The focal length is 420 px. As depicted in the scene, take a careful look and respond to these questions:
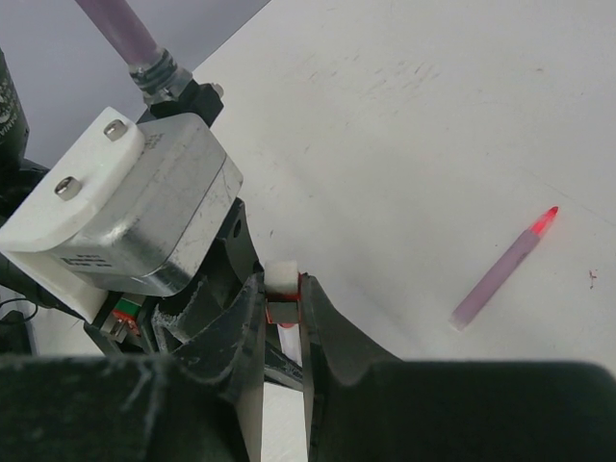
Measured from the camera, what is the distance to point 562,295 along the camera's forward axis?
266mm

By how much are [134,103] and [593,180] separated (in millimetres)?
584

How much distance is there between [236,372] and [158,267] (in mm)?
37

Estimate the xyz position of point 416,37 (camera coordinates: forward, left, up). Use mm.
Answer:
(410, -105, 189)

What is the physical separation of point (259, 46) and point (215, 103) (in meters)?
0.426

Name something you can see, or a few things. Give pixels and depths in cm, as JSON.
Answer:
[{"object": "pinkish pen", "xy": [503, 269], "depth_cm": 27.9}]

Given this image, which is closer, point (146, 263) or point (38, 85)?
point (146, 263)

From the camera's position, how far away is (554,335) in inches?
10.13

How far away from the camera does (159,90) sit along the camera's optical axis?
11.1 cm

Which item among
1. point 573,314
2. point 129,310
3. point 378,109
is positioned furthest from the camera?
point 378,109

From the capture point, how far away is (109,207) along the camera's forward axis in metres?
0.090

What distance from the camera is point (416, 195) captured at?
334 millimetres

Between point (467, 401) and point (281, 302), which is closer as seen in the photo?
point (467, 401)

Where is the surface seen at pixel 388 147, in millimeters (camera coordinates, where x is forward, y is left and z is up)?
(365, -69, 72)

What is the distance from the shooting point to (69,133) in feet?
1.951

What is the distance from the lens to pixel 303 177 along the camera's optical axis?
0.385 meters

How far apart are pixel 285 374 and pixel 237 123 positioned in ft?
1.060

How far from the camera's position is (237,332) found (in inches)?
3.55
